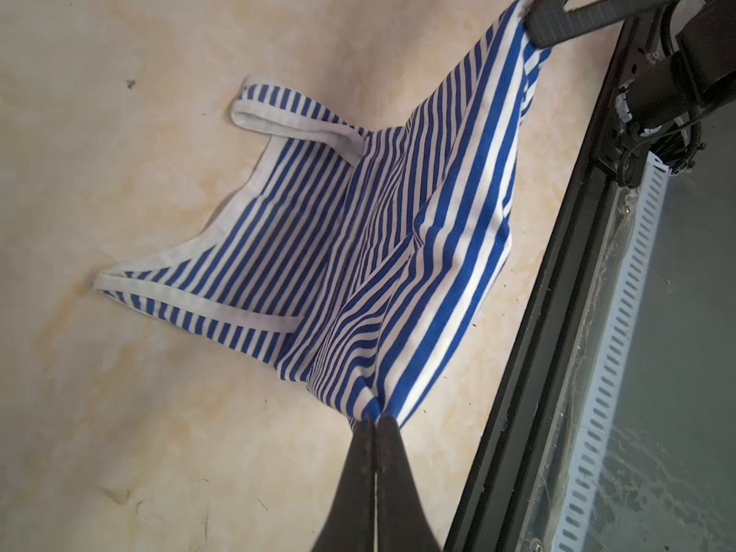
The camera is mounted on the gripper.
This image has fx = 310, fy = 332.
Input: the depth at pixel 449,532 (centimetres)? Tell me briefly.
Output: Roughly 28.0 centimetres.
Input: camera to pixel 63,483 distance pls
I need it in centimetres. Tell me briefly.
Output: Around 21.5 centimetres.
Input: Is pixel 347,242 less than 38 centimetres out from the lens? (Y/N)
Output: Y
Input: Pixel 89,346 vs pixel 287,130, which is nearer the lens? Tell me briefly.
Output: Pixel 89,346, by the look of it.
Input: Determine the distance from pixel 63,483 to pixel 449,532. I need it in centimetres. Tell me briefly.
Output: Close to 29.7 centimetres.
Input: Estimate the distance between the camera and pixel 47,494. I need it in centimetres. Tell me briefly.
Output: Looks like 21.2 centimetres.
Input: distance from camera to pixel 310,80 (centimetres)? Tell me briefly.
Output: Estimated at 29.8 centimetres.
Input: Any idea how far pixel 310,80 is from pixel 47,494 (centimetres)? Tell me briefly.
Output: Best guess: 36.2 centimetres.
